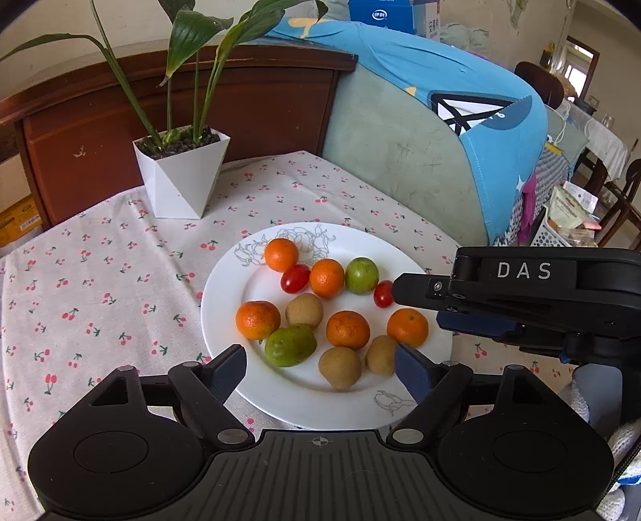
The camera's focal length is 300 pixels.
the surface at (180, 300) distance to camera: 9 inches.
camera-to-surface at (435, 323) distance: 10 inches.
measured depth of the surface at (123, 344): 7 inches.
depth order the surface at (379, 346) vs the surface at (475, 388) - farther: The surface at (379, 346).
the surface at (113, 364) depth (from camera): 7 inches.
line length the surface at (123, 344) to the surface at (379, 346): 8 inches.
the surface at (338, 65) z distance from camera: 14 inches.
